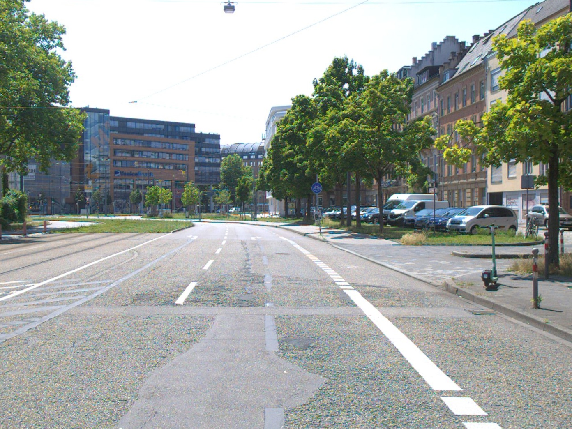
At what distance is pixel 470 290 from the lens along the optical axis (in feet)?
41.4

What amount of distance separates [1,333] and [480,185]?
208 feet

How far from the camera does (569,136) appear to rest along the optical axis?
1446 centimetres

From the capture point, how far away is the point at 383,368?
646cm

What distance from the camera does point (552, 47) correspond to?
49.7 ft

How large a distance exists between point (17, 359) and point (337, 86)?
39.2 m

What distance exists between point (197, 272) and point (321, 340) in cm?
801

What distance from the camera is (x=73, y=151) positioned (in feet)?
172

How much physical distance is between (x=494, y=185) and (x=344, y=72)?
23.9 metres

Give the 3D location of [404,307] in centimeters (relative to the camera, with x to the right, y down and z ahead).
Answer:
(187, 141, 1058)

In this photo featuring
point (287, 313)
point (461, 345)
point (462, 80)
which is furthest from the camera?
point (462, 80)

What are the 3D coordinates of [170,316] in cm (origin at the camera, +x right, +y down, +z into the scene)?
(-162, 137, 931)

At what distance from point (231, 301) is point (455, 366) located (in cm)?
521

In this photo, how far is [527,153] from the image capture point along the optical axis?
49.3ft

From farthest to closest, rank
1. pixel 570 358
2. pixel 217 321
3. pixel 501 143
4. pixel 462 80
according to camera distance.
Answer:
1. pixel 462 80
2. pixel 501 143
3. pixel 217 321
4. pixel 570 358

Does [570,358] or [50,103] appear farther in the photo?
[50,103]

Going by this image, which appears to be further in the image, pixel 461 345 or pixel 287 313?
pixel 287 313

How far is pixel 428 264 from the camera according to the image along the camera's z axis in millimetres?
18603

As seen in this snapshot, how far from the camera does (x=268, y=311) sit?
10.0 metres

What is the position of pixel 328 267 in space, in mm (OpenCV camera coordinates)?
(1101, 1323, 17312)

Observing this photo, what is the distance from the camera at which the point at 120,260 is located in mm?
18647

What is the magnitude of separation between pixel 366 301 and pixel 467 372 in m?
4.81

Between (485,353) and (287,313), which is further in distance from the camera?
(287,313)
